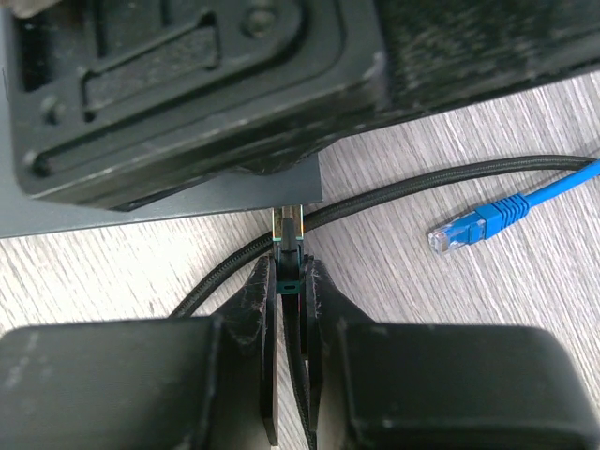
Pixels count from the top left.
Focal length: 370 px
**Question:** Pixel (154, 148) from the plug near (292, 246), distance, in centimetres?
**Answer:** As the crow flies, pixel (154, 148) to the plug near (292, 246) is 9.8 cm.

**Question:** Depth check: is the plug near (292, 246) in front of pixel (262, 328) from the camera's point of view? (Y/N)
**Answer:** N

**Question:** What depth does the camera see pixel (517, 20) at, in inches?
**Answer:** Along the camera's viewing axis, pixel (517, 20) is 1.5 in out.

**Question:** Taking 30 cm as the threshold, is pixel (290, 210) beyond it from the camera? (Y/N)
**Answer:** N

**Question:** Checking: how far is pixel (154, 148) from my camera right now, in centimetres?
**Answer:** The distance between the lens and pixel (154, 148) is 4.3 cm.

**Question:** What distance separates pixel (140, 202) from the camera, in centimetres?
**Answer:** Along the camera's viewing axis, pixel (140, 202) is 6.7 cm out.

